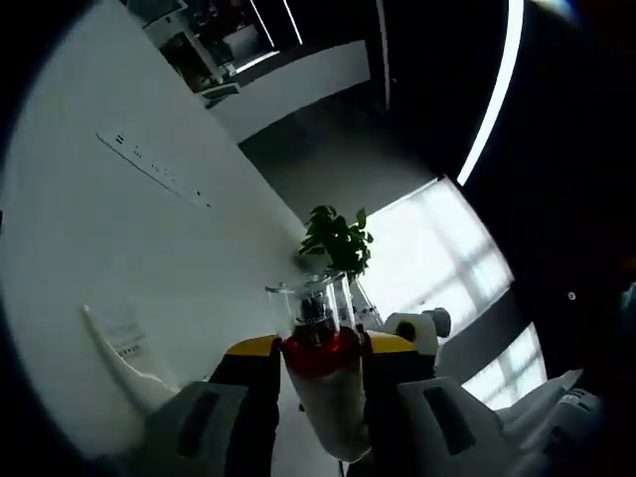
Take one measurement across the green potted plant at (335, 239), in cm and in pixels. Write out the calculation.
True size ≈ 27.6 cm
Edge pixels: (307, 232), (367, 248)
Apparent size = sqrt((367 - 307)^2 + (248 - 232)^2) = 62 px
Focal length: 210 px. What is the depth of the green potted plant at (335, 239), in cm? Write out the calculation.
Distance = focal length * true size / apparent size = 210 * 27.6 / 62 = 93.5 cm
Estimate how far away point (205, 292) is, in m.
0.250
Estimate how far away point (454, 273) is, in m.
2.176
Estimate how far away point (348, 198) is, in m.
2.697
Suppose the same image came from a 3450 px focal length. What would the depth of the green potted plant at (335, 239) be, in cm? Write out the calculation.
Distance = focal length * true size / apparent size = 3450 * 27.6 / 62 = 1535.8 cm
